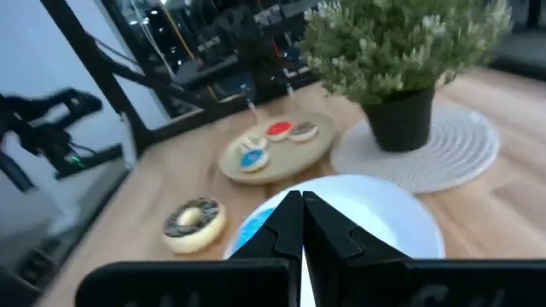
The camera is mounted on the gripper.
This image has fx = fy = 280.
- Please compare the round tan plate located at (293, 156) and the white plate located at (386, 210) and say which is nearer to the camera.
a) the round tan plate
b) the white plate
- b
- Check whether the white donut located at (194, 225) measures more than 0.03 meters from side to side.
a) No
b) Yes
- b
- Report the depth value at the white donut located at (194, 225).
a) 0.335 meters
b) 0.184 meters
- a
